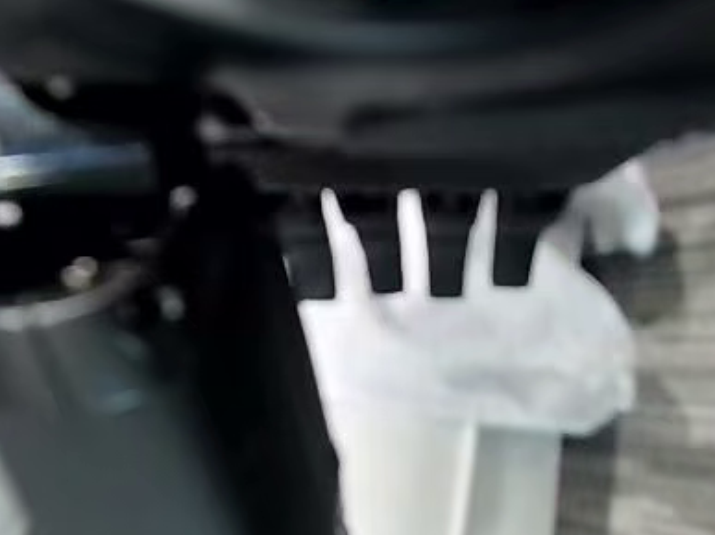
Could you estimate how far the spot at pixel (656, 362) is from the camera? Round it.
53 cm

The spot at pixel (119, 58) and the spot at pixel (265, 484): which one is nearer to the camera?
the spot at pixel (119, 58)

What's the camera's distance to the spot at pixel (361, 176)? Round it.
7 cm

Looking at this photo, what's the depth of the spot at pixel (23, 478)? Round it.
7 cm

